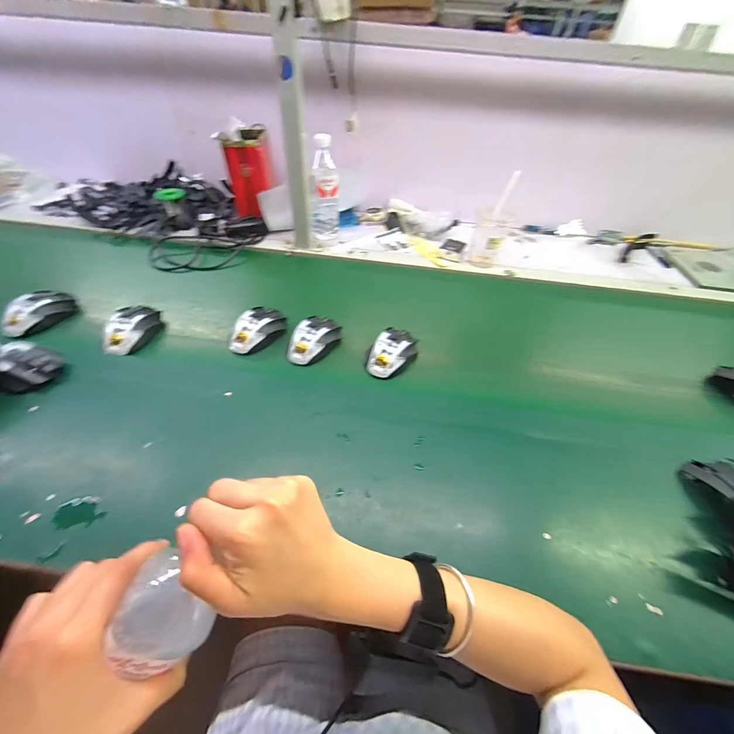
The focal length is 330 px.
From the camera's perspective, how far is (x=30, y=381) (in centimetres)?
48.2

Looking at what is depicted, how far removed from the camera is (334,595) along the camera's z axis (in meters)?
0.221

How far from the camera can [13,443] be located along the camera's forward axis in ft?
1.431

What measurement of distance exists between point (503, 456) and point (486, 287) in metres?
0.430

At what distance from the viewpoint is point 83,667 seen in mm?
190

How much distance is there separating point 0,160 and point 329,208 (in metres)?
1.121

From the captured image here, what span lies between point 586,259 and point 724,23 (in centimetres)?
55.0

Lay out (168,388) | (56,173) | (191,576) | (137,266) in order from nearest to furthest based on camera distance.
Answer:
(191,576), (168,388), (137,266), (56,173)

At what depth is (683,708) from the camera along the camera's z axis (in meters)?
0.410

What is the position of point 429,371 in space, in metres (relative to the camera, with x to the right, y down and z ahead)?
(0.185, 0.015, 0.973)

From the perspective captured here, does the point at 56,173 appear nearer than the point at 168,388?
No

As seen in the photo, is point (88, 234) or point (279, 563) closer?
point (279, 563)

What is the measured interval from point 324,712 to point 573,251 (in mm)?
1104

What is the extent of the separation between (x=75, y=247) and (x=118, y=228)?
0.106 metres

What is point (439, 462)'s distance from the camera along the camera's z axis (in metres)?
0.944

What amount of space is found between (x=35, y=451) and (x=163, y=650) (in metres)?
0.370

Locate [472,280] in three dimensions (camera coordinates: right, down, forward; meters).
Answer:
(0.276, -0.228, 0.868)

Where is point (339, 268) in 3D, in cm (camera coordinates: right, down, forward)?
(-8.0, -28.3, 95.0)

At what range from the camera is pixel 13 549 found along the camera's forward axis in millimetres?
356

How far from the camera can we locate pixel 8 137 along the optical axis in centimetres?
112.8

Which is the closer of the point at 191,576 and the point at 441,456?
the point at 191,576

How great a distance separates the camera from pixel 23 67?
101.6cm

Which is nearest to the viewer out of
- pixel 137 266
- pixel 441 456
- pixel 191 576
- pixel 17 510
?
pixel 191 576
